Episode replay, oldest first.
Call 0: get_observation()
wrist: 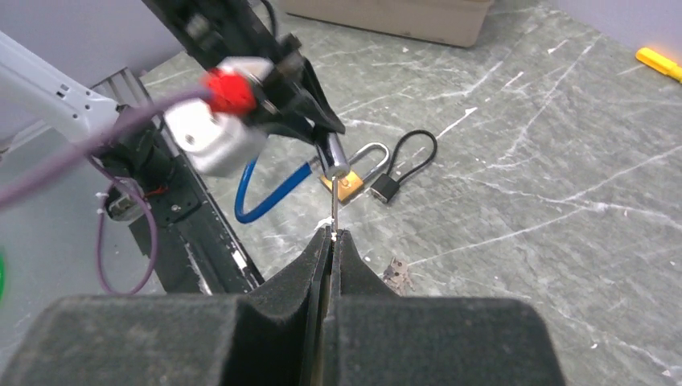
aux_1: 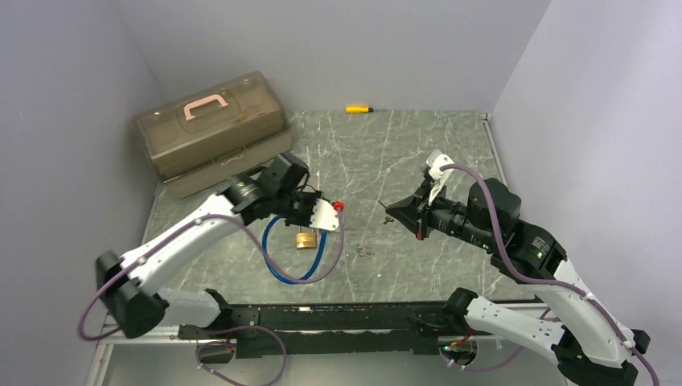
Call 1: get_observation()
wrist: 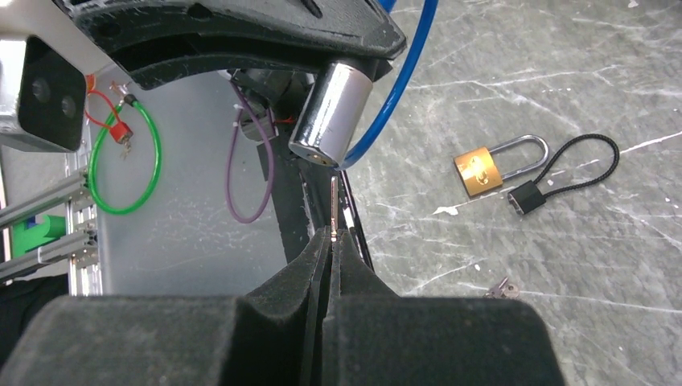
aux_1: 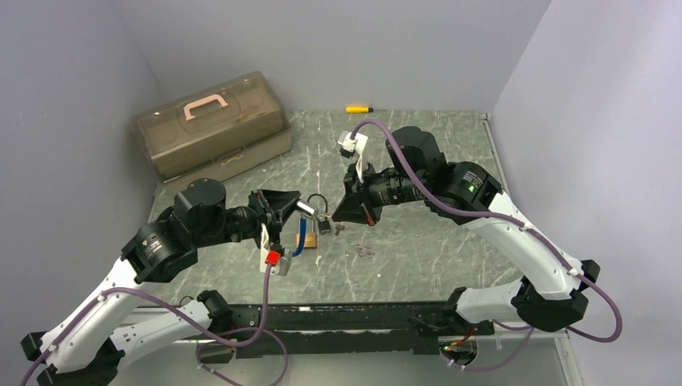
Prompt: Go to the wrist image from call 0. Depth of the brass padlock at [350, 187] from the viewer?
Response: Looks like 52.8 cm.

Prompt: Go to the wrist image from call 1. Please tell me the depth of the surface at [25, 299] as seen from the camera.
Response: It's roughly 72.8 cm from the lens.

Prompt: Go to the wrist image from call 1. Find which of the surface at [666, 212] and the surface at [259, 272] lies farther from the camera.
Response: Looks like the surface at [259, 272].

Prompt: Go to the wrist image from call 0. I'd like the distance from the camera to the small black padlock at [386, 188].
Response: Roughly 51.4 cm.

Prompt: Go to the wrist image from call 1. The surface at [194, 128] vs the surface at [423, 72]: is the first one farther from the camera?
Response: Yes

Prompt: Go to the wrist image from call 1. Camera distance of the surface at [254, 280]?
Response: The camera is 54.6 cm from the surface at [254, 280].

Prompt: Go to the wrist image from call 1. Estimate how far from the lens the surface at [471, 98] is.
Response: I'd say 49.5 cm.

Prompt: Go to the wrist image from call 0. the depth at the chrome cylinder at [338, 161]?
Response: Around 31.4 cm.

